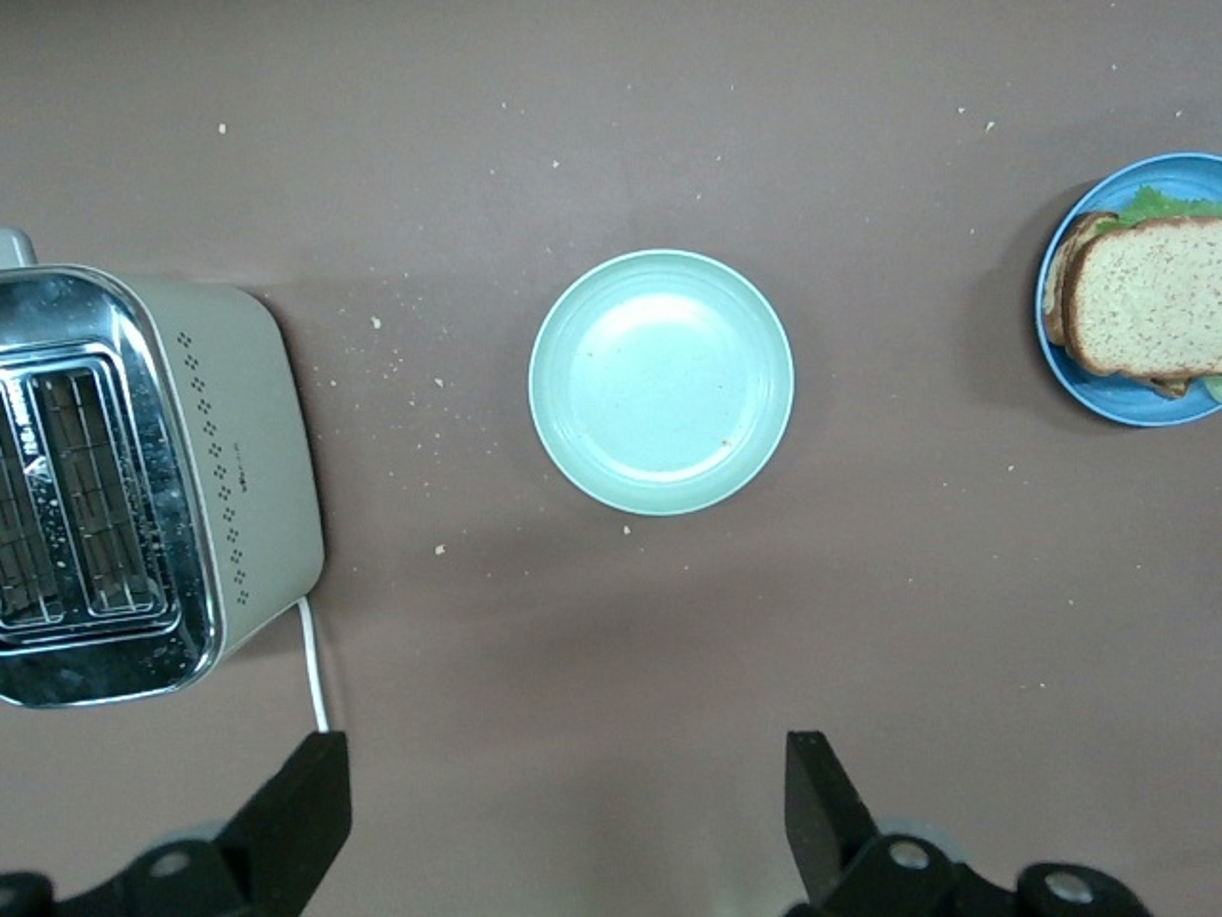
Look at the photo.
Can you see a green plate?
yes
